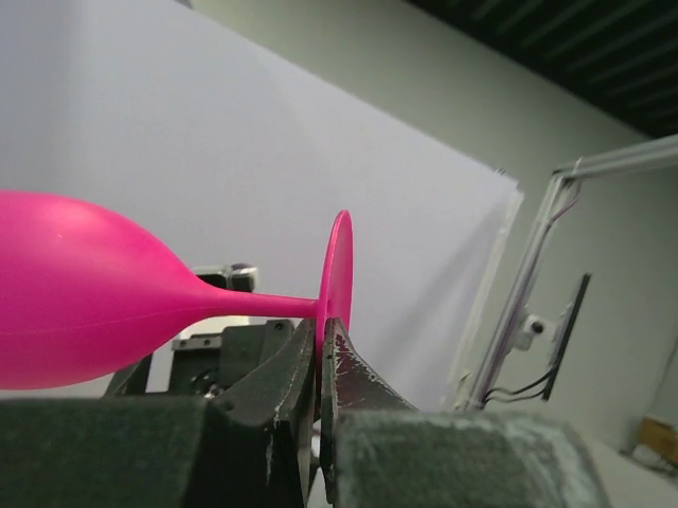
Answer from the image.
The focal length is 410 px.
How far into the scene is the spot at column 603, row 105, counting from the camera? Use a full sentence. The distance between the lens and the spot at column 603, row 105 is 2451 mm.
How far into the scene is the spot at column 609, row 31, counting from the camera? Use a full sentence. The distance between the lens and the spot at column 609, row 31 is 1940 mm.
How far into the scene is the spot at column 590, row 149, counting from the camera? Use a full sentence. The distance between the lens and the spot at column 590, row 149 is 2461 mm.
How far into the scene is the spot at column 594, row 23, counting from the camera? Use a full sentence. The distance between the lens and the spot at column 594, row 23 is 1921 mm.
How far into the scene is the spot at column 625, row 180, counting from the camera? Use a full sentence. The distance between the lens and the spot at column 625, row 180 is 2426 mm.
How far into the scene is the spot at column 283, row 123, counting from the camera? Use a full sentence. The distance between the lens and the spot at column 283, row 123 is 770 mm.
